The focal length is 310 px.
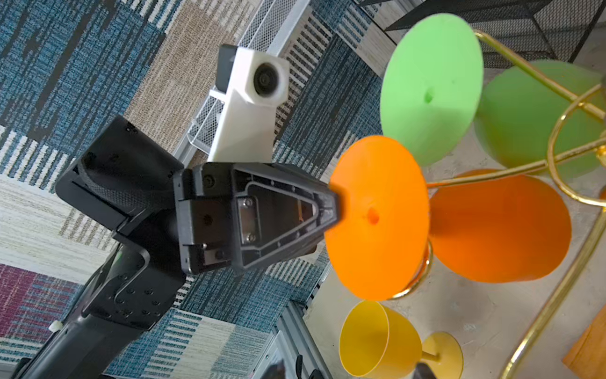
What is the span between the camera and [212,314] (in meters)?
0.782

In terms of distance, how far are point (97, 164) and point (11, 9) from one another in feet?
1.526

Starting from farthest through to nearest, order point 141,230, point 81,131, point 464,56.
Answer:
point 81,131 > point 141,230 > point 464,56

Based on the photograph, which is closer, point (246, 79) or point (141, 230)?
point (246, 79)

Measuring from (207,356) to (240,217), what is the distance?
0.729 metres

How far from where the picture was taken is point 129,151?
0.258 meters

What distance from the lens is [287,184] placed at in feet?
0.659

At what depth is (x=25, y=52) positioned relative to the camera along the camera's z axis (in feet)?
1.826

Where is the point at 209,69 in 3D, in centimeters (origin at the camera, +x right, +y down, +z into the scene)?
(-17.2, -21.2, 64.3)

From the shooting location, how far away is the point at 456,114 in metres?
0.155

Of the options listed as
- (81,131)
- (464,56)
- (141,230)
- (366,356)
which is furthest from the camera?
(81,131)

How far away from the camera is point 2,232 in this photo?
1.994ft

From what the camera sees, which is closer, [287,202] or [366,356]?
[287,202]

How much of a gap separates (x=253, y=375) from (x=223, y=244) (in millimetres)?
789

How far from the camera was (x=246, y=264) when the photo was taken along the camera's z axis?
0.212 metres

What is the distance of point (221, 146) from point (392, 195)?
0.443ft

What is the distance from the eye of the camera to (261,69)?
0.729ft

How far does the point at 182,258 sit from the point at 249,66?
122mm

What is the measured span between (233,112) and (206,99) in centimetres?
42.6

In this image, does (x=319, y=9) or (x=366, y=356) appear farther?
(x=319, y=9)

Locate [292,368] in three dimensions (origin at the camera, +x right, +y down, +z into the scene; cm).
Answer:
(-1.9, 37.7, 70.4)

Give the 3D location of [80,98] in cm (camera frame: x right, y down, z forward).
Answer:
(-36.4, -14.0, 59.3)

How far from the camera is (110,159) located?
0.818 ft
